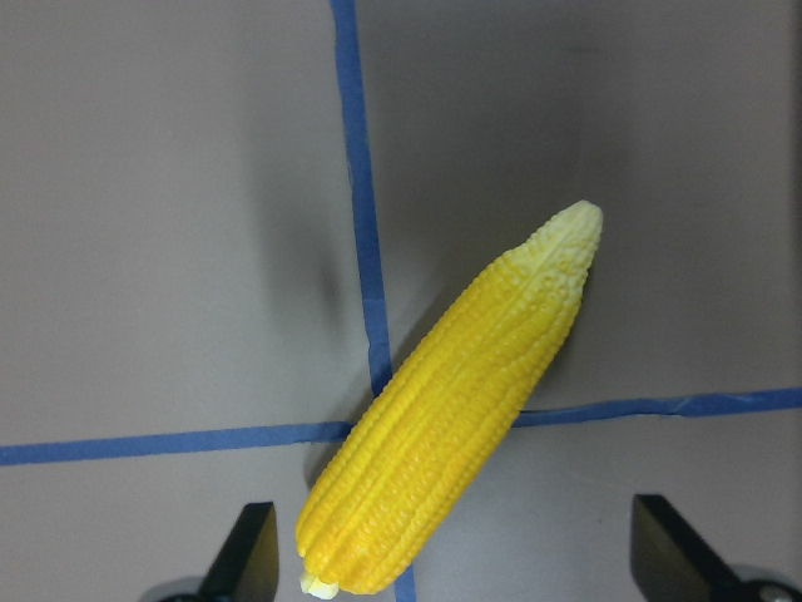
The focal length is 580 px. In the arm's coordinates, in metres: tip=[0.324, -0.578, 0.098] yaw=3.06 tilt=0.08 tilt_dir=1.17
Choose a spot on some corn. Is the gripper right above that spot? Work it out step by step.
Corn: at (419, 445)
Spot straight below the gripper: (441, 424)
Error right in the picture ≈ -0.008 m
Error up in the picture ≈ -0.009 m
Picture right, in the arm's axes = (cos(yaw), sin(yaw)) = (cos(3.06), sin(3.06)) = (-0.997, 0.082)
Picture up, in the arm's axes = (-sin(yaw), cos(yaw)) = (-0.082, -0.997)
Move = error right · picture right + error up · picture up = -0.008 · (-0.997, 0.082) + (-0.009) · (-0.082, -0.997) = (0.009, 0.008) m
Goal = tip + move = (0.324, -0.578) + (0.009, 0.008) = (0.333, -0.570) m
Distance to move = √(0.009² + 0.008²) = 0.012 m
Lined up (within 0.02 m)? 0.012 < 0.02, so yes
